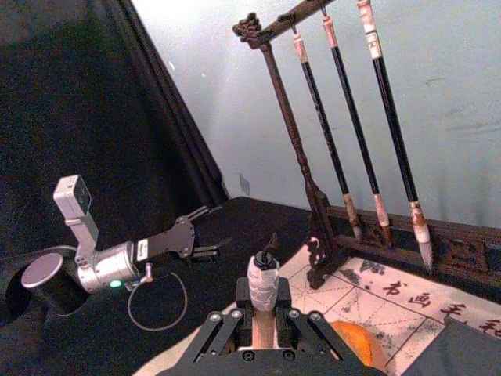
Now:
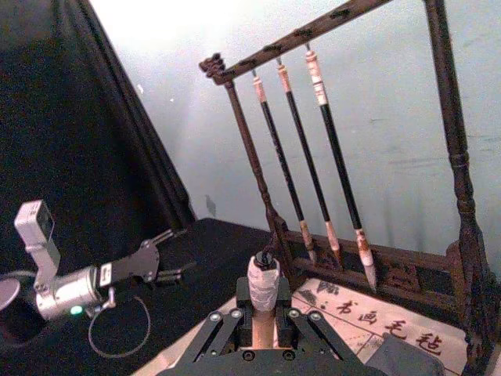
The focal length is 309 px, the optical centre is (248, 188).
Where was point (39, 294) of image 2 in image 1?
[80, 268]
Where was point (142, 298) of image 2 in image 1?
[178, 274]
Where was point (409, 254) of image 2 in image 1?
[475, 230]
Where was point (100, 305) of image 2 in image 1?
[138, 279]
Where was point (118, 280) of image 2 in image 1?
[155, 255]
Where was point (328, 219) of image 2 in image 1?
[377, 192]
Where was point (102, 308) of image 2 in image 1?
[139, 282]
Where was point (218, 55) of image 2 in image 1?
[253, 14]
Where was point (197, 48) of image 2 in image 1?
[229, 16]
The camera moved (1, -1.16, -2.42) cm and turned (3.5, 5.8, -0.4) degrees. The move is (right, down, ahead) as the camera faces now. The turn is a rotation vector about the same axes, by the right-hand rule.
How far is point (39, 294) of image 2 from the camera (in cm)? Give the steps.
In image 1: (80, 268)
Lens distortion: small
Without the rotation = (80, 268) rotated by (-3.5, -5.8, 0.4) degrees = (33, 293)
Shift in x = 33 - 39 = -6 px, too small to triangulate
Depth ≈ 42.2 cm
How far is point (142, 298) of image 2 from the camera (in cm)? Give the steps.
In image 1: (178, 274)
Lens distortion: small
Without the rotation = (178, 274) rotated by (-3.5, -5.8, 0.4) degrees = (142, 297)
Shift in y = 297 - 298 = -1 px, too small to triangulate
Depth ≈ 65.2 cm
